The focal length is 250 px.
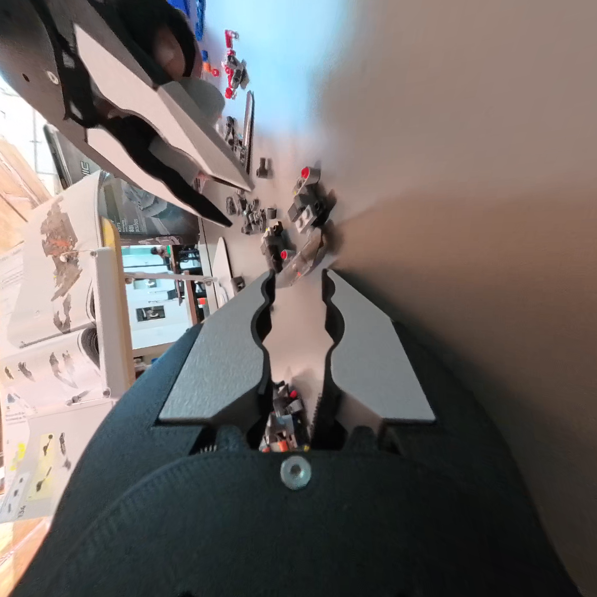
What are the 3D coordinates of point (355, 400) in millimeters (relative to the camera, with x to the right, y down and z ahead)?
(15, 27, 66)

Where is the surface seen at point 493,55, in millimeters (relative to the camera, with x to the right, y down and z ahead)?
(53, -66, 68)

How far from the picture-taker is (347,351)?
81 mm

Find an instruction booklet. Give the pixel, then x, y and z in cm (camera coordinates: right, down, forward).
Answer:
[48,290], at (-38.3, -1.2, 38.4)

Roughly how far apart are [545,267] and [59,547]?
0.118 meters

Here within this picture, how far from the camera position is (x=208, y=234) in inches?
21.89

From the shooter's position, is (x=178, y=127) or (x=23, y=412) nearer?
(x=178, y=127)

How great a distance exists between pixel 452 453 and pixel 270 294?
9.4 centimetres

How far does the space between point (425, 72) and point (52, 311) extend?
0.498 m

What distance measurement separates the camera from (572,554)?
0.067 m

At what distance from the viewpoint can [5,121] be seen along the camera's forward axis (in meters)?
4.272

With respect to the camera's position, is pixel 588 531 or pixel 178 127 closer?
pixel 588 531

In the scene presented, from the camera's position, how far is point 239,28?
0.230 meters

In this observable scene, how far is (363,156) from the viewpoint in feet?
0.376

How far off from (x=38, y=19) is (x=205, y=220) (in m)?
0.471

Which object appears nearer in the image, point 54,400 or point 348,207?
point 348,207

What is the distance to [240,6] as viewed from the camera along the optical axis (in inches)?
8.70

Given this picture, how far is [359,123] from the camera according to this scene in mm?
114
